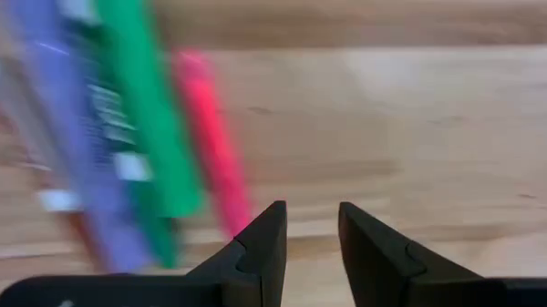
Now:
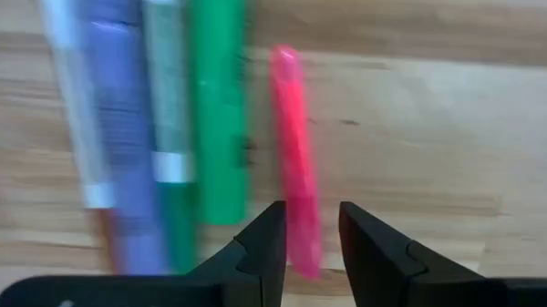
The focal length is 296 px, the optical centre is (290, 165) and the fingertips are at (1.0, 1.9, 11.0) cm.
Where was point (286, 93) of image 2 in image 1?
[197, 91]
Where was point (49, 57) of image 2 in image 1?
out of view
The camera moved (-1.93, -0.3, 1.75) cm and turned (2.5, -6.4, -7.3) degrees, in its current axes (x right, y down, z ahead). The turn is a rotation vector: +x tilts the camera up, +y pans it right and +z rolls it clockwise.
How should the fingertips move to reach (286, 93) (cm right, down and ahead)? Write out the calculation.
Match in image 1: (197, 91)
Lens distortion: small
Corrected for the turn = (197, 91) rotated by (-2.5, 6.4, 7.3) degrees = (242, 98)
Shift in x = 242 − 286 = -44 px
Pixels from centre = 242 − 290 = -48 px
Depth = (focal length × move right − pixels from centre × move ahead) ÷ shift = (296 × (-1.93) − (-48) × 1.75) ÷ (-44) = (-571.28 − (-84)) ÷ (-44) = -487.28 ÷ (-44) = 11.1 cm
Right of the camera = (x − centre x) × depth ÷ focal length = (286 − 290) × 11.1 ÷ 296 = -0.1 cm
Down from the camera = (y − centre y) × depth ÷ focal length = (93 − 165) × 11.1 ÷ 296 = -2.7 cm
From the fingertips = (right, down, depth) − fingertips = (-0.1, -2.7, 11.1) − (1.0, 1.9, 11.0) = (-1.1, -4.6, 0.1) cm
Is that point where the fingertips would close? no
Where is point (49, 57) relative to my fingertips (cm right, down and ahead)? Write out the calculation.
Match in image 1: out of view, so can't triangulate
Estimated depth ≈ 10.9 cm
Right of the camera = (x − centre x) × depth ÷ focal length = (49 − 290) × 10.9 ÷ 296 = -8.9 cm
Down from the camera = (y − centre y) × depth ÷ focal length = (57 − 165) × 10.9 ÷ 296 = -4.0 cm
From the fingertips = (right, down, depth) − fingertips = (-8.9, -4.0, 10.9) − (1.0, 1.9, 11.0) = (-9.9, -5.9, -0.1) cm
Is that point where the fingertips would close? no
